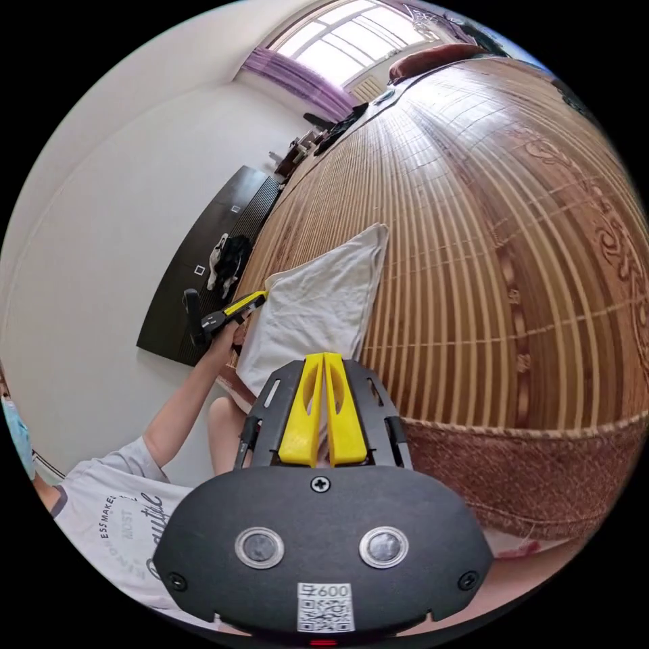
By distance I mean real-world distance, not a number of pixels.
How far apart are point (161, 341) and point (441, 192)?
6.376ft

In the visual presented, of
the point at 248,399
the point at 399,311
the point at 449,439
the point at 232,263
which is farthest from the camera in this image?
the point at 232,263

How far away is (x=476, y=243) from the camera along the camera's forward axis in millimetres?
137

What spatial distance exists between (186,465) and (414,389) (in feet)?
6.922

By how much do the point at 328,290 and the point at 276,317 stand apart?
0.189 metres

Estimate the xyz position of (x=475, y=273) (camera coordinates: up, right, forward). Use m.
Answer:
(0.055, 0.137, 0.135)

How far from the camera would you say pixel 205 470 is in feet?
4.410

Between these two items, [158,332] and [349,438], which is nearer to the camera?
[349,438]

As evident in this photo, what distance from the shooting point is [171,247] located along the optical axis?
1.424 metres

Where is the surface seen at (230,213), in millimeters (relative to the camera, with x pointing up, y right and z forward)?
(1357, -1053, 1747)

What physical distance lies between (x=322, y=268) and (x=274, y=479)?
344mm

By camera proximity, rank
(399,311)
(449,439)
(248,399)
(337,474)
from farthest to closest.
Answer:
(248,399), (399,311), (449,439), (337,474)

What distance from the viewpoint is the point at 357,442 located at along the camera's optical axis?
0.061 metres

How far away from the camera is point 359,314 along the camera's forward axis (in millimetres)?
232

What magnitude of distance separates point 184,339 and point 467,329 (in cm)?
185.2

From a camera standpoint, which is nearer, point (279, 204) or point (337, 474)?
point (337, 474)

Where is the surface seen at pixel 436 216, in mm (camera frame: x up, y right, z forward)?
(144, 139, 185)

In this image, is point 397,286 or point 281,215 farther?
point 281,215

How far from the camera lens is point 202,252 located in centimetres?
155.8

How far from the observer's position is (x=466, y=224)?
149 mm

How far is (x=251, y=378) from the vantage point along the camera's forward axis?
43.8cm

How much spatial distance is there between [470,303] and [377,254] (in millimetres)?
145

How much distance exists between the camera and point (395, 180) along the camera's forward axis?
0.272 meters
